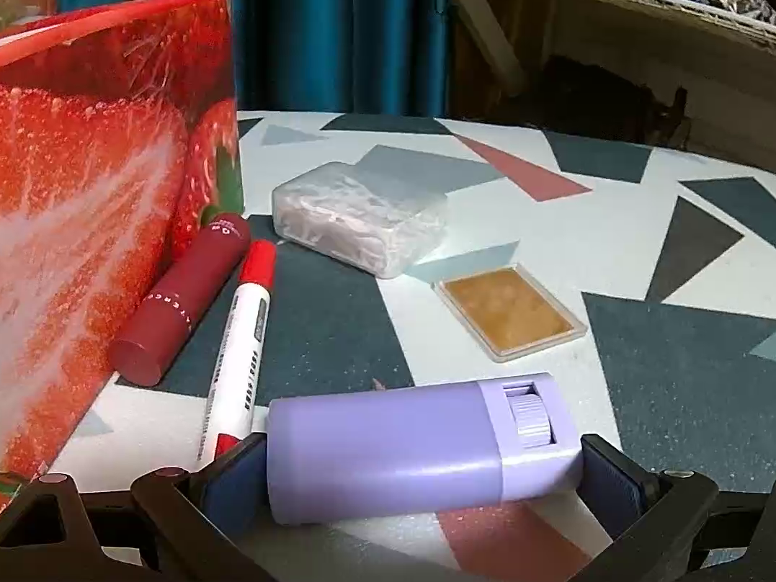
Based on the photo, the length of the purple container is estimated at 77 mm.
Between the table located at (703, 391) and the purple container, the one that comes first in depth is the purple container.
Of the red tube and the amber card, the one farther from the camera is the amber card.
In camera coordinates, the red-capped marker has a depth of 193 mm.
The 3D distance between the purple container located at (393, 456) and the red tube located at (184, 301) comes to 123 mm.
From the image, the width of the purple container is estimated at 32 mm.
